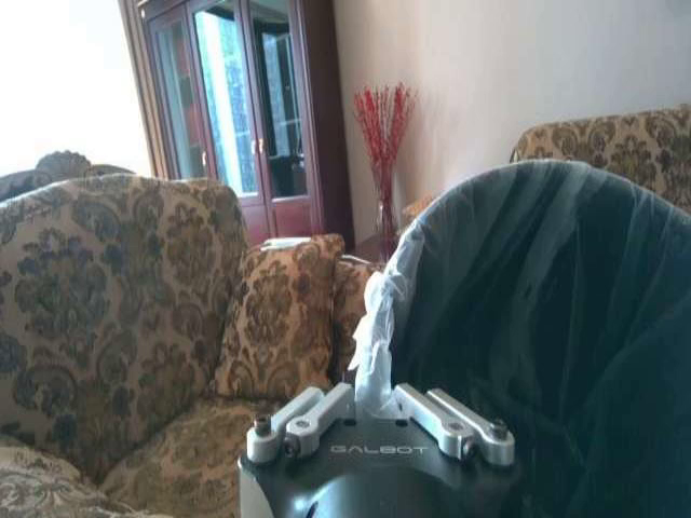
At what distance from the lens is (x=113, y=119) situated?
2.680 metres

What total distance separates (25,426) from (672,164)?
2314 millimetres

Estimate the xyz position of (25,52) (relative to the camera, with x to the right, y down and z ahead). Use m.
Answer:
(-2.067, -1.001, 2.254)

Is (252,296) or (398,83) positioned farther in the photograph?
(398,83)

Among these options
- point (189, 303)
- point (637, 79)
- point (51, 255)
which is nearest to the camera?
point (51, 255)

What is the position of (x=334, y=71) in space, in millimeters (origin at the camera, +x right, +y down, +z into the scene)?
(-100, -984, 2424)

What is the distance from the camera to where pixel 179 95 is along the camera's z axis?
2.807 meters

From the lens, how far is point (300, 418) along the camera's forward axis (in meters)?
0.141

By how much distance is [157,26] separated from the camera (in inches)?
106.19

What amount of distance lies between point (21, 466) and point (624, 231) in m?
0.830

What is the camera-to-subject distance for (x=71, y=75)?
245.0cm

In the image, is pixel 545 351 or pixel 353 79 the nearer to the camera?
pixel 545 351

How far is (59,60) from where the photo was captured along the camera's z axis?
7.860 feet

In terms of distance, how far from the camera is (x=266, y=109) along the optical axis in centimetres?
238.2

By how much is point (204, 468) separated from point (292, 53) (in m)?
1.914

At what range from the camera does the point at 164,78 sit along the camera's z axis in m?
2.825

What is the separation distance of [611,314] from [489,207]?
97mm

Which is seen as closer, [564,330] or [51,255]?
[564,330]

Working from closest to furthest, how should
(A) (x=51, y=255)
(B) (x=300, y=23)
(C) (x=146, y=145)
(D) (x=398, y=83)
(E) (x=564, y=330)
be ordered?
1. (E) (x=564, y=330)
2. (A) (x=51, y=255)
3. (B) (x=300, y=23)
4. (D) (x=398, y=83)
5. (C) (x=146, y=145)

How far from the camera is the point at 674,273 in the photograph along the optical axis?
0.212 metres

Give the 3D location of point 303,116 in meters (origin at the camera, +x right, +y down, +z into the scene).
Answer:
(-0.283, -0.689, 2.216)

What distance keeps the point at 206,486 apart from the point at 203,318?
46.8cm

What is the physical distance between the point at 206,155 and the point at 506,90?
211.2 cm
